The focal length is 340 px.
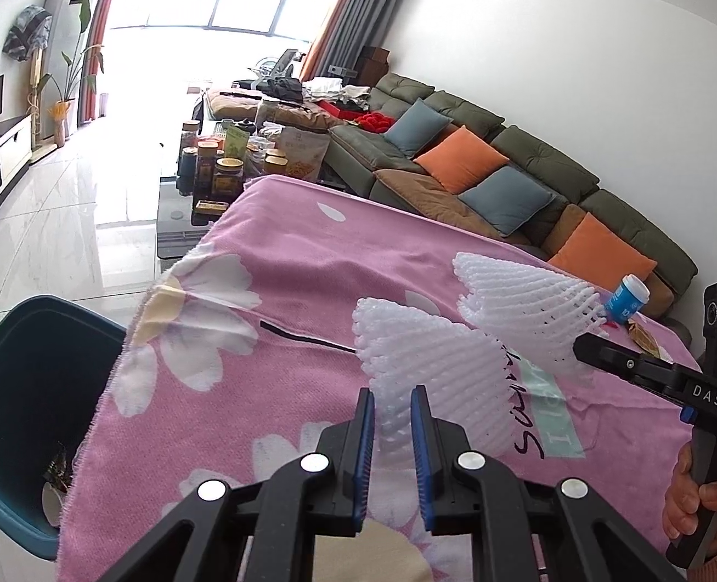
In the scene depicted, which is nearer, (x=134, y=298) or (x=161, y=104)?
(x=134, y=298)

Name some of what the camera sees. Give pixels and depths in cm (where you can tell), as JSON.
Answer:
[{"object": "dark teal bin", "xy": [8, 402]}, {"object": "green sofa", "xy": [540, 160], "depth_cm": 148.9}, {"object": "white foam fruit net", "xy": [441, 364]}, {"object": "blue-and-white cup", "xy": [628, 298], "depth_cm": 40.1}, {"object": "pink flowered cloth", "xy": [255, 386], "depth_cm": 17.2}]

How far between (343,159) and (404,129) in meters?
0.461

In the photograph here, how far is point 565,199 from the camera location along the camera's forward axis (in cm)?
134.1

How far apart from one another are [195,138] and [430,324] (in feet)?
3.940

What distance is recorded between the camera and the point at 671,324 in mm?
1019

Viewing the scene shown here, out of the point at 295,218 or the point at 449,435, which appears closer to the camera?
the point at 449,435

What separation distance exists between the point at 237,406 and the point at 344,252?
172 mm

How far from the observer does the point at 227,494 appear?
0.211ft

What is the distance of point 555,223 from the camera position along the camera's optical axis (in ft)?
4.465

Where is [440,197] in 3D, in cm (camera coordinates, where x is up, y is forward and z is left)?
(44.8, 152.5, -38.2)

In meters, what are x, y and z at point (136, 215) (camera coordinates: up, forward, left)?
(0.387, 1.389, 1.117)

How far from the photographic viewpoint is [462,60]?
6.692ft

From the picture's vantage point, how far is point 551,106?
5.006 ft

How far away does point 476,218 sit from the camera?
4.768 ft

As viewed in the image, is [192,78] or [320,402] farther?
[192,78]

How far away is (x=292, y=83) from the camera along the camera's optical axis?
2349 millimetres

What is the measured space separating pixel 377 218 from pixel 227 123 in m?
1.335
